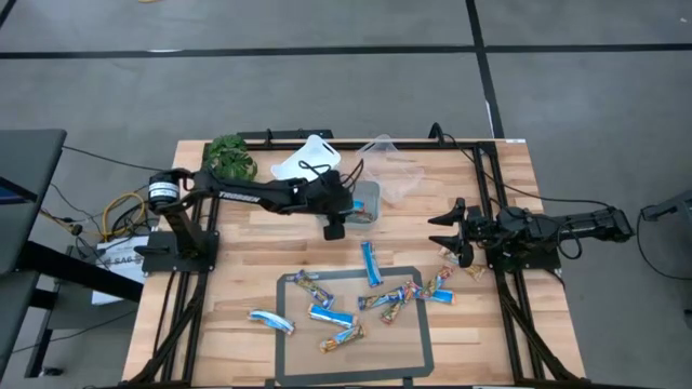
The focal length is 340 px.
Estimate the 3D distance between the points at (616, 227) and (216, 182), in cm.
93.8
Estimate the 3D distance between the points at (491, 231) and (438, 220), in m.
0.13
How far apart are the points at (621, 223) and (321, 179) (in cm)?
77.3
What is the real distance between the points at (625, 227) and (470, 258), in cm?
42.5
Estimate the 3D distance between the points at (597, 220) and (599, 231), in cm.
6.8
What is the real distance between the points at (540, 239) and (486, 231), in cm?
15.2
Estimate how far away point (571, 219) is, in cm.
84.9
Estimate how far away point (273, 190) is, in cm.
78.2
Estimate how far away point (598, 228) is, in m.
0.85
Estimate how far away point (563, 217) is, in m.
0.85
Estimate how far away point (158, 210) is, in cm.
67.8
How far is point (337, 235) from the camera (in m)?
0.90
